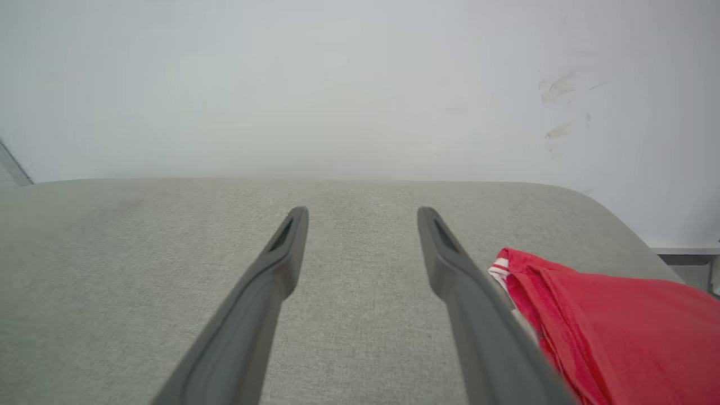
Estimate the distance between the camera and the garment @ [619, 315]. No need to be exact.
8 inches
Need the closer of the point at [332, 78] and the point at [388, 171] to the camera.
the point at [332, 78]
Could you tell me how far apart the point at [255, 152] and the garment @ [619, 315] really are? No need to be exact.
26 inches
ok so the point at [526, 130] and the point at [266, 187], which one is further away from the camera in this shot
the point at [526, 130]
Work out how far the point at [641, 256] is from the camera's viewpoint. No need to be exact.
12 inches
